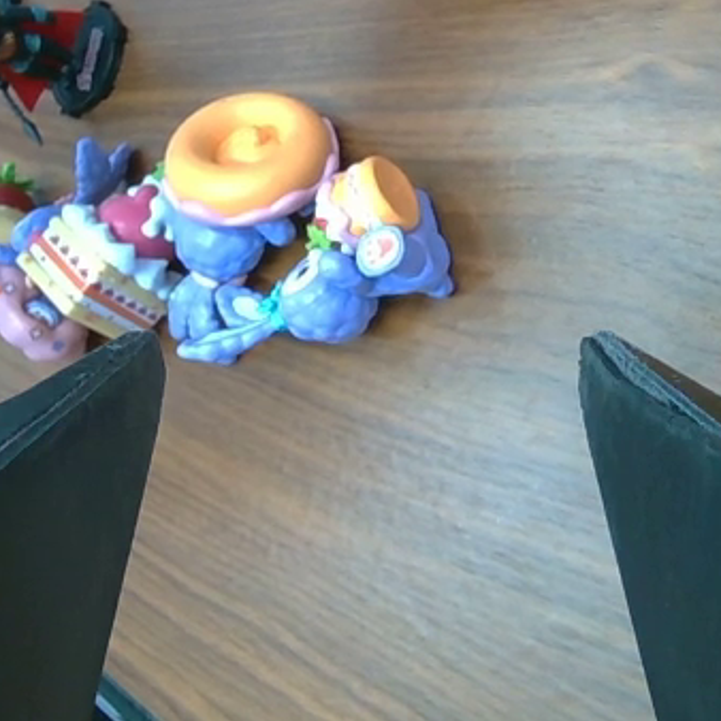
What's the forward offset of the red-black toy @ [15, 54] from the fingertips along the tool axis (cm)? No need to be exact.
about 23 cm
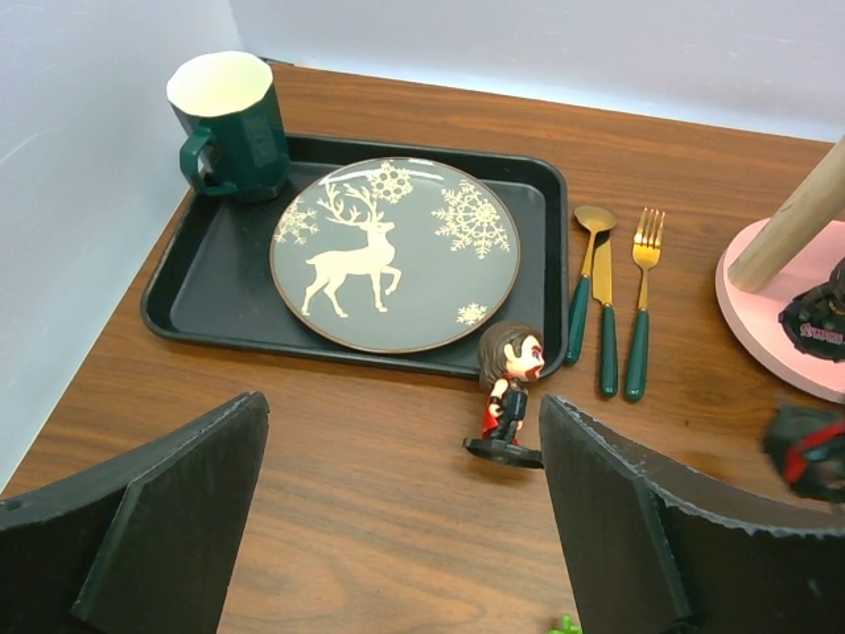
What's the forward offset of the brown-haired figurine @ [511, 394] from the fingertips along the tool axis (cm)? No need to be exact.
about 11 cm
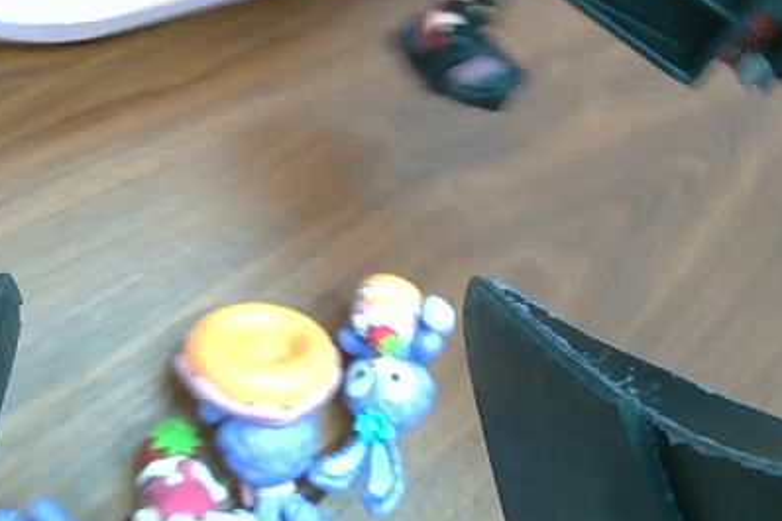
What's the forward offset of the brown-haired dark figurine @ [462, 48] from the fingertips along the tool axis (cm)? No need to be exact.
about 15 cm
